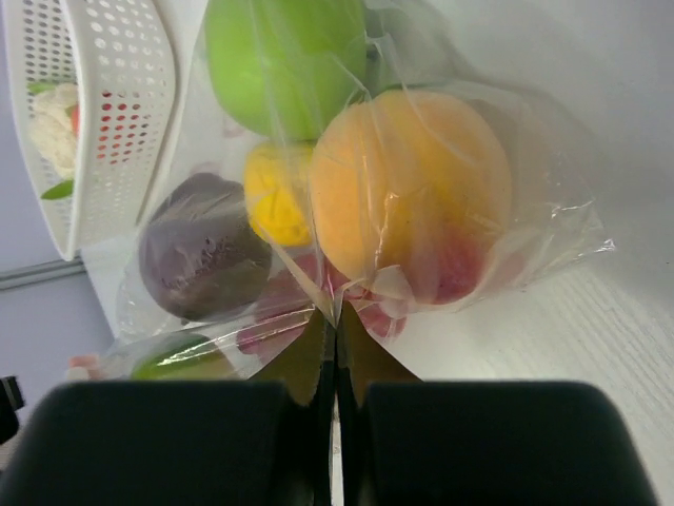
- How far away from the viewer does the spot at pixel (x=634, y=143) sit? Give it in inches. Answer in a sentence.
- From the lens, the spot at pixel (x=634, y=143) is about 5.6 inches away.
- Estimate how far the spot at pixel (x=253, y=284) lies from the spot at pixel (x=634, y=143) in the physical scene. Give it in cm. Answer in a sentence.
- A string stretched from the spot at pixel (x=634, y=143) to the spot at pixel (x=253, y=284) would measure 17.0 centimetres.
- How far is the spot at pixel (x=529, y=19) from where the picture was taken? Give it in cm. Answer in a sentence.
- In camera coordinates, the spot at pixel (x=529, y=19) has a depth of 15.6 centimetres.
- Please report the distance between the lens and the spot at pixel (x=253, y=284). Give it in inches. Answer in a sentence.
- Seen from the camera, the spot at pixel (x=253, y=284) lies at a depth of 8.3 inches.
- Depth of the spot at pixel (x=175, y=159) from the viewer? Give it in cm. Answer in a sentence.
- The spot at pixel (x=175, y=159) has a depth from the camera of 41.2 centimetres.
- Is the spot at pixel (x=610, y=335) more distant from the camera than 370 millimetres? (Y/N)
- N
